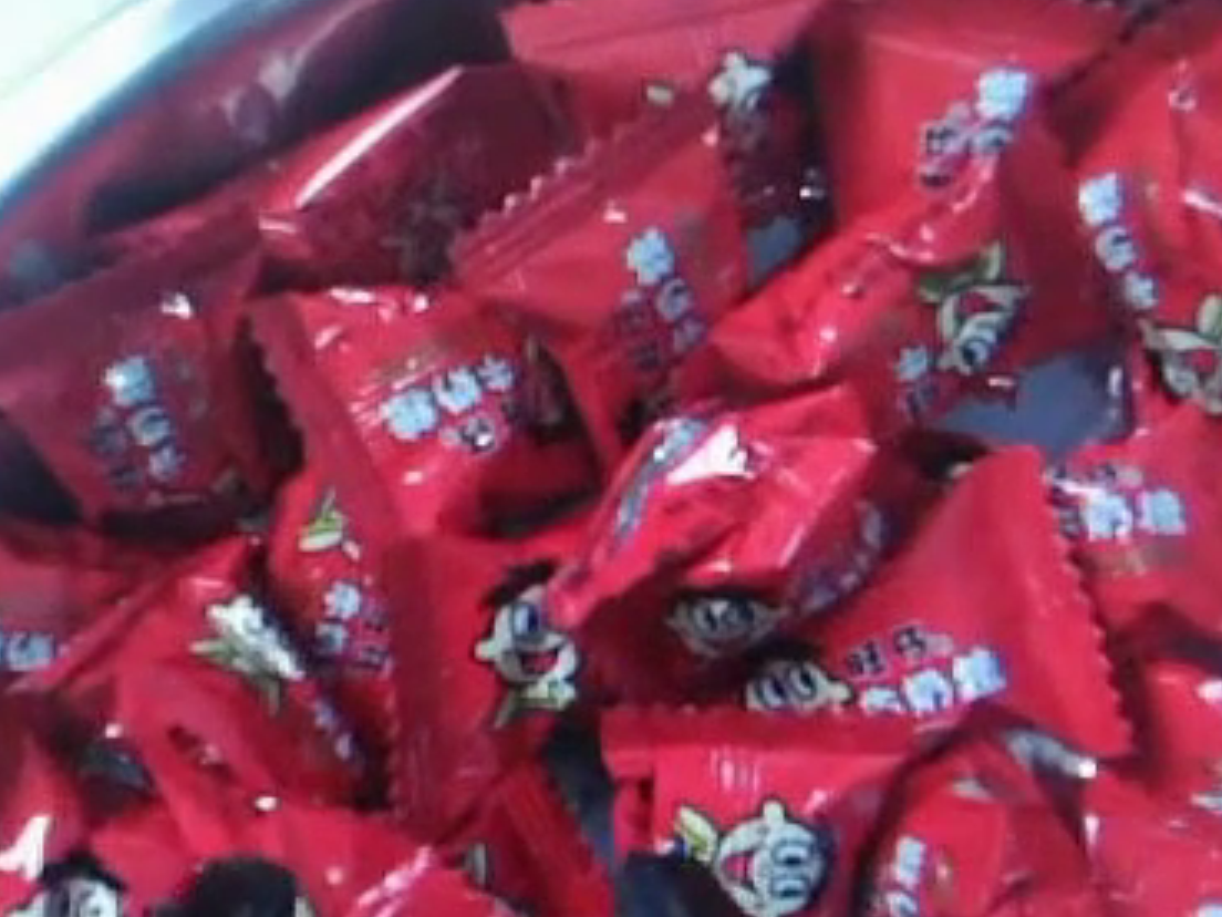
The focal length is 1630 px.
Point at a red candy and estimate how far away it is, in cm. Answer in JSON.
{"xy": [612, 257], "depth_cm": 15.2}
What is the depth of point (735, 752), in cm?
15.4
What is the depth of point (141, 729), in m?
0.15
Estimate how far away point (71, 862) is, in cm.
16.1
